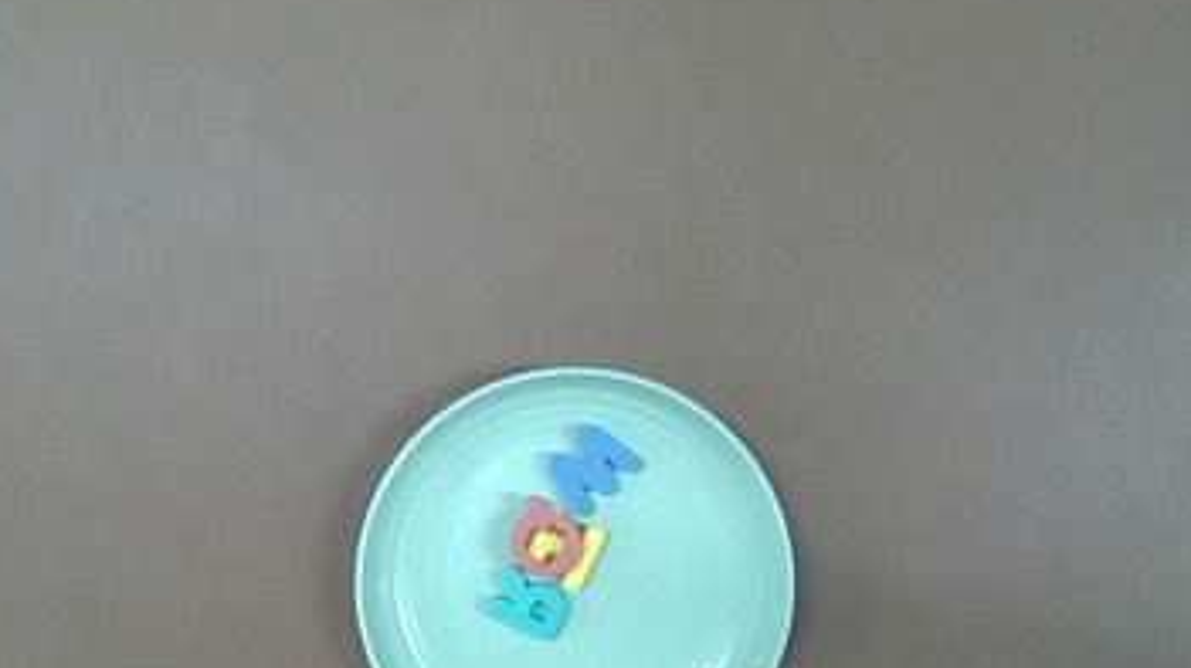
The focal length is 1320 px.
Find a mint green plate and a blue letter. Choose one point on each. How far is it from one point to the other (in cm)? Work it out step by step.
Mint green plate: pixel (670, 645), depth ≈ 61.6 cm
Blue letter: pixel (578, 476), depth ≈ 61.1 cm
Gap in the image plane ≈ 9.0 cm
Depth gap = 61.6 - 61.1 = 0.5 cm
Total distance = √(gap in the image plane² + depth gap²) = √(9.0² + 0.5²) = 9.0 cm
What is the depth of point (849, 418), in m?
0.613
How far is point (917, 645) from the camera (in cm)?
62.1
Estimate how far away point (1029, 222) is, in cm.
60.2
